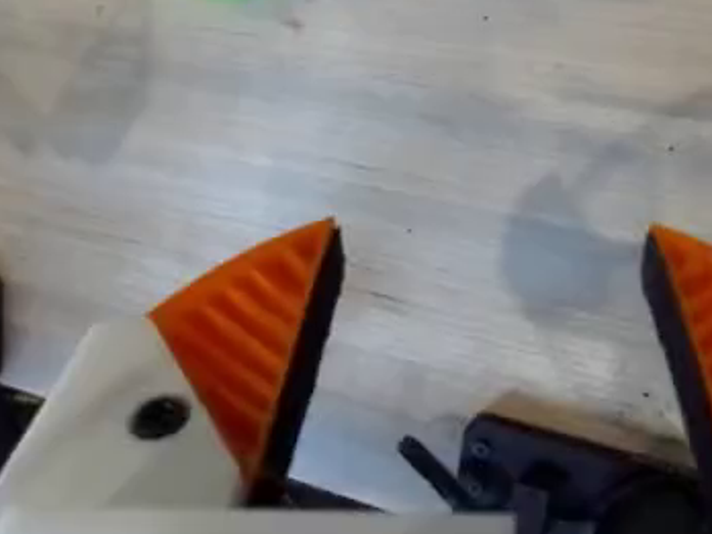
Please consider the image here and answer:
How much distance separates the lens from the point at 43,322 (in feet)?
1.567

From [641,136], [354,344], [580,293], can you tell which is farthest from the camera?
[354,344]

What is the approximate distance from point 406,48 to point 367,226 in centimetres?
8.7

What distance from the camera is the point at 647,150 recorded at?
0.305 meters

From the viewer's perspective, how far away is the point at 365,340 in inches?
15.15

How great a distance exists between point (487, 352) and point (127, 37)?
0.813 ft

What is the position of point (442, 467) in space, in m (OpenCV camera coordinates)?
(0.041, 0.094, 0.355)

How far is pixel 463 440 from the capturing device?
359mm

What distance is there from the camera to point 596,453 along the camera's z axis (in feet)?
1.092

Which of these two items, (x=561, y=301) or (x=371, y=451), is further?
(x=371, y=451)

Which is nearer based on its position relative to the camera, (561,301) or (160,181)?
(561,301)

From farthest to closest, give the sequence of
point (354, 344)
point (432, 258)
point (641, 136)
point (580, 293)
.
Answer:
point (354, 344)
point (432, 258)
point (580, 293)
point (641, 136)

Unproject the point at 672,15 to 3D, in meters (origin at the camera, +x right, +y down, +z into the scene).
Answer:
(0.129, -0.104, 0.289)

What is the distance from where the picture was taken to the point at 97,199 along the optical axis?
0.441 metres

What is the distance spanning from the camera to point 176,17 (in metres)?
0.394

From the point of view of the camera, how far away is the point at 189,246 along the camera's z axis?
0.420 metres

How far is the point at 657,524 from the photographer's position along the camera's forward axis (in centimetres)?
28.8

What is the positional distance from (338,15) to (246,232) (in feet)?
0.397

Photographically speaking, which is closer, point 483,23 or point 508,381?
point 483,23

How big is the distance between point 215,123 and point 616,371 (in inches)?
9.23

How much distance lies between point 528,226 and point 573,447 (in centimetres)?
10.4

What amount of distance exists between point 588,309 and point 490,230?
0.058 m

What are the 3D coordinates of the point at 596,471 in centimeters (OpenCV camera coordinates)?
(10.9, 9.3, 33.2)
